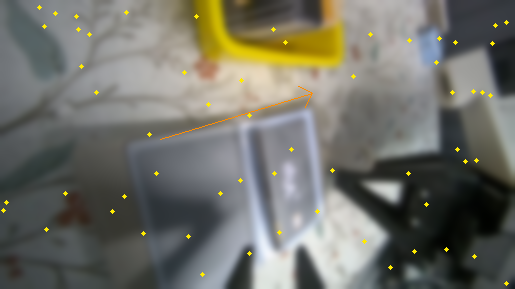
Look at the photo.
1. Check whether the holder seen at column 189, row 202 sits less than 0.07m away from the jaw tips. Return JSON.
{"value": true}
